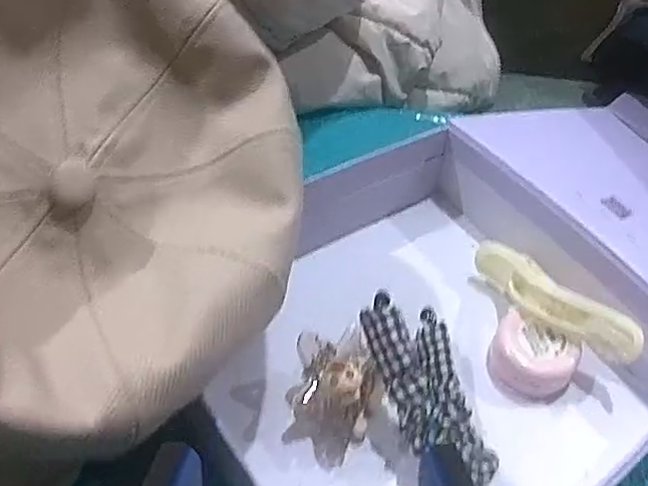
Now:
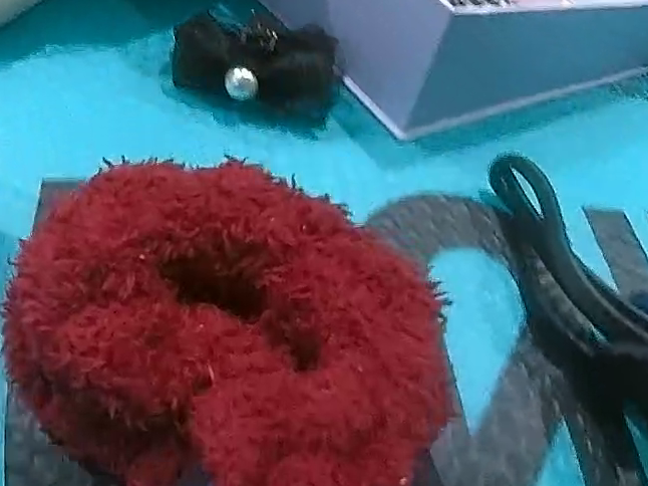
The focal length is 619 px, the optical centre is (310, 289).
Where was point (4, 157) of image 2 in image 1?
out of view
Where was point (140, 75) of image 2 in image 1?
out of view
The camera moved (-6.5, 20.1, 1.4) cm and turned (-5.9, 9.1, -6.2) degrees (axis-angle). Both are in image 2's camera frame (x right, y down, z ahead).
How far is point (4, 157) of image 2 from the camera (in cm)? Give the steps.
Match in image 1: out of view, so can't triangulate
Depth ≈ 18.7 cm
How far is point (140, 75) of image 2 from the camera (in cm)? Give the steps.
Match in image 1: out of view, so can't triangulate
Depth ≈ 22.3 cm
